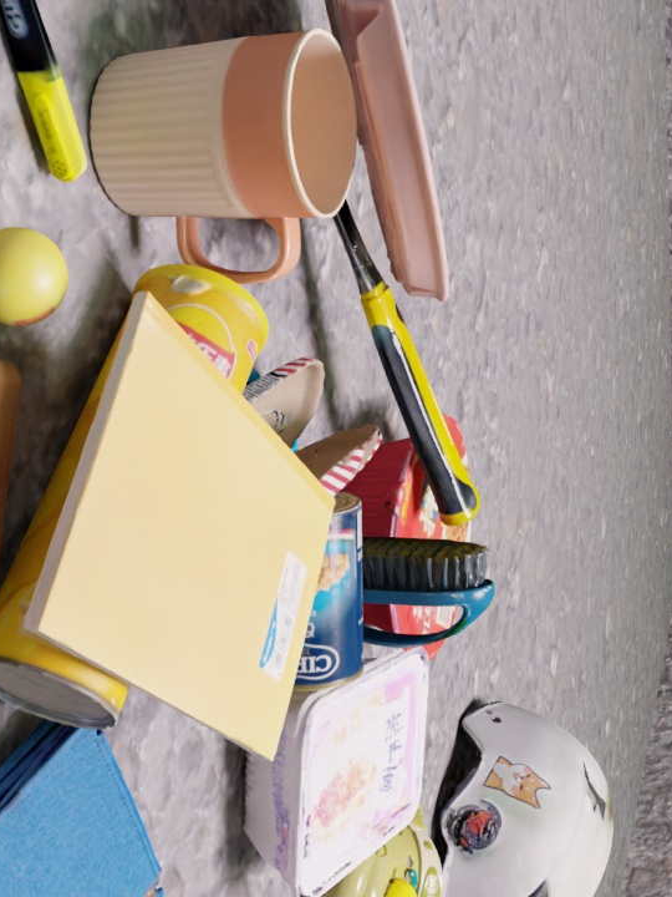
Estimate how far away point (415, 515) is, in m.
0.85
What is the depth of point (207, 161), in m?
0.51
